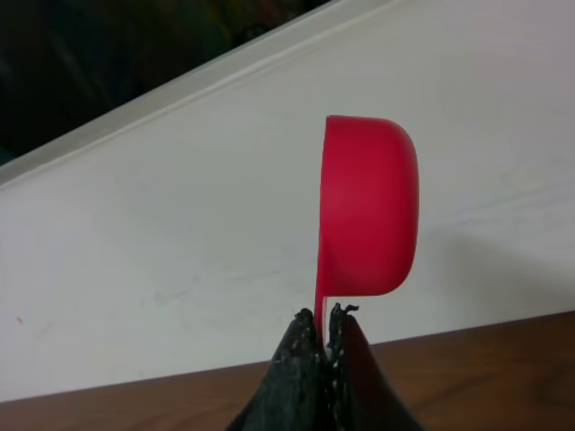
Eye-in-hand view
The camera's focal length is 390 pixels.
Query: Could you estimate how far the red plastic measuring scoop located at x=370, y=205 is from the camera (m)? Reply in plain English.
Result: 0.091m or so.
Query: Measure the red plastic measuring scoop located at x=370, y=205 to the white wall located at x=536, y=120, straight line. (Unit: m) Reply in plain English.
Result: It's about 0.311m.
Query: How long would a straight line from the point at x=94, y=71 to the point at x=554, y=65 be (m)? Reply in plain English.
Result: Approximately 1.774m.
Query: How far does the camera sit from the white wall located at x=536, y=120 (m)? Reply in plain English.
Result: Estimated at 0.319m.
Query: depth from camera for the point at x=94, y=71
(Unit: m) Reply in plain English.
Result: It's 1.669m away.
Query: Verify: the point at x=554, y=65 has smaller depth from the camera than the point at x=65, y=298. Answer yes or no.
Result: yes
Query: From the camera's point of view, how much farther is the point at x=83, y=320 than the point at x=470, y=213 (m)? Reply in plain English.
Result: 0.235m more distance.
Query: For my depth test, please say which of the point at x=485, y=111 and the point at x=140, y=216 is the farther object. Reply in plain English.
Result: That would be the point at x=140, y=216.
